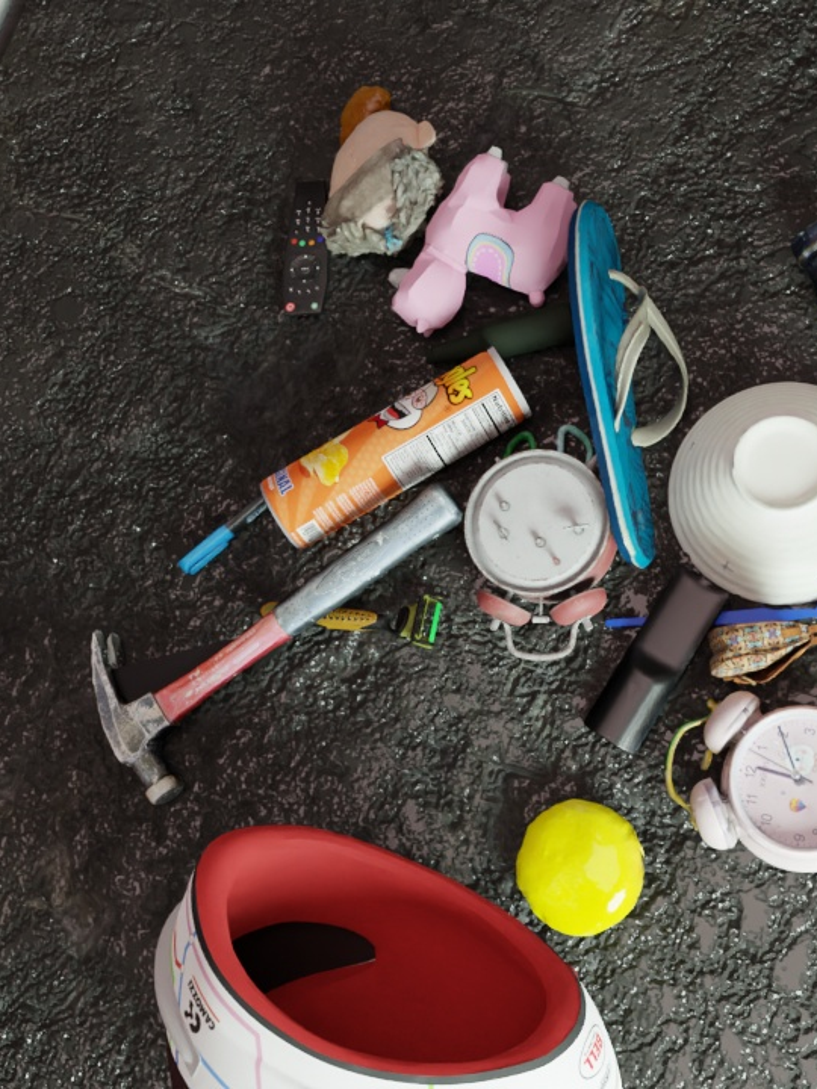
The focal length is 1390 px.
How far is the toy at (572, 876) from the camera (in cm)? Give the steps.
Edges: (580, 799), (580, 937)
True span ≈ 9.8 cm
Apparent span = 937 − 799 = 138 px
Distance = focal length × true span ÷ apparent span = 1390 × 9.8 ÷ 138 = 98.7 cm
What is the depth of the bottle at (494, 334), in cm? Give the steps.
Edges: (429, 361), (570, 315)
True span ≈ 12.0 cm
Apparent span = √((570 − 429)² + (361 − 315)²) = 148 px
Distance = focal length × true span ÷ apparent span = 1390 × 12.0 ÷ 148 = 112.7 cm
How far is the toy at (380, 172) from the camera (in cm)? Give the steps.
Edges: (379, 86), (342, 256)
True span ≈ 14.5 cm
Apparent span = √((379 − 342)² + (256 − 86)²) = 174 px
Distance = focal length × true span ÷ apparent span = 1390 × 14.5 ÷ 174 = 115.8 cm
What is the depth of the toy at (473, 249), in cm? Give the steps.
Edges: (500, 148), (399, 317)
True span ≈ 15.8 cm
Apparent span = √((500 − 399)² + (317 − 148)²) = 197 px
Distance = focal length × true span ÷ apparent span = 1390 × 15.8 ÷ 197 = 111.5 cm
